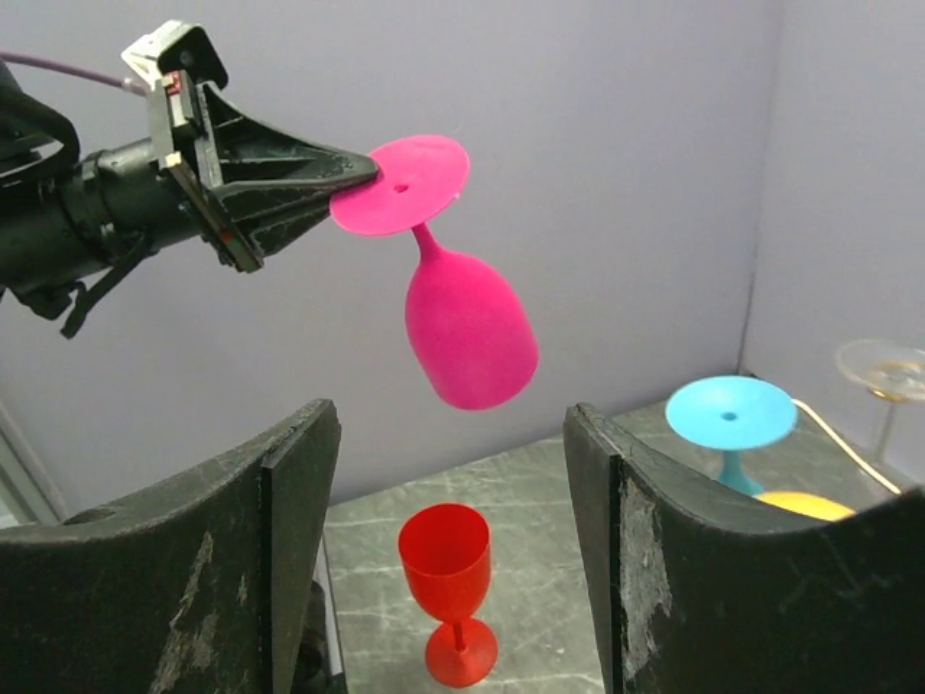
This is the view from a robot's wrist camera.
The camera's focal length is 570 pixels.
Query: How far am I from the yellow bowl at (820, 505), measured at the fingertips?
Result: 210 millimeters.
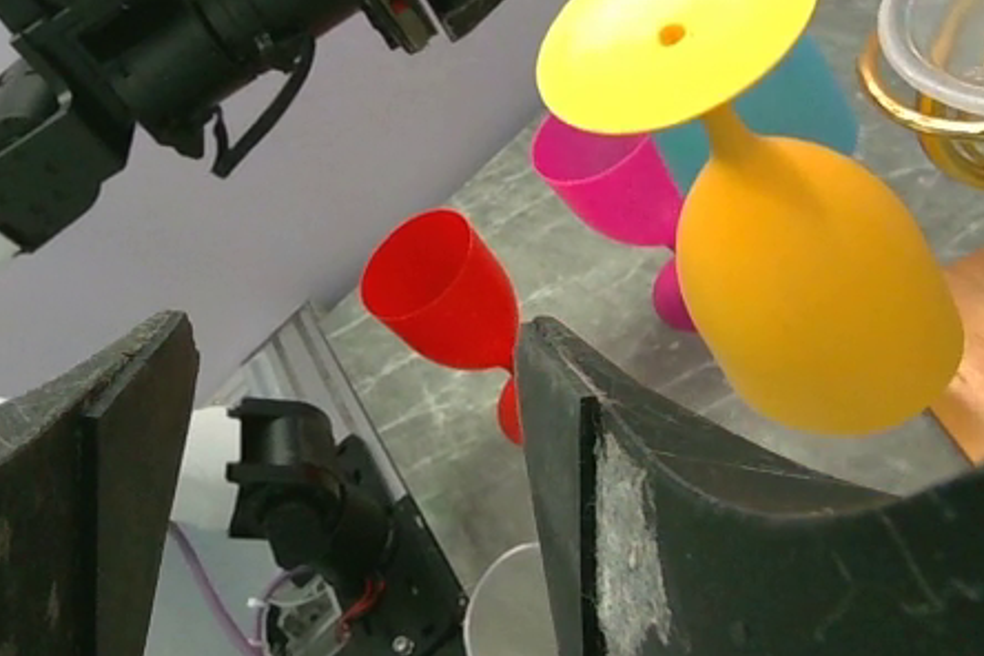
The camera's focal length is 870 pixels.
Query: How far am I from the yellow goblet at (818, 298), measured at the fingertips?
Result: 173 millimeters.
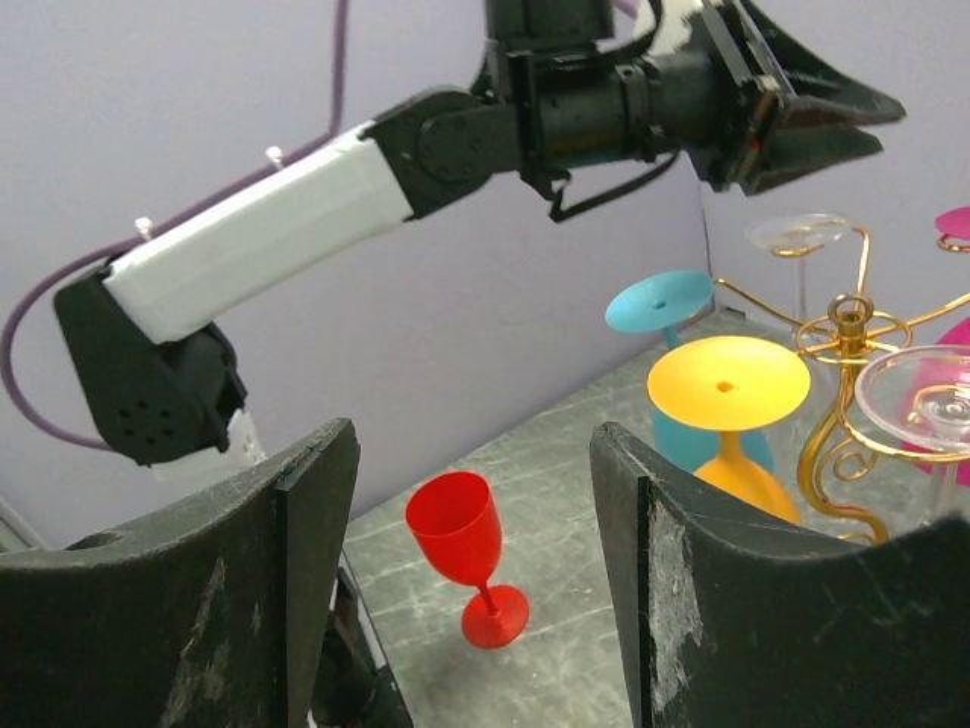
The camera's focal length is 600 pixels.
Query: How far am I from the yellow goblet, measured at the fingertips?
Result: 191 millimeters.
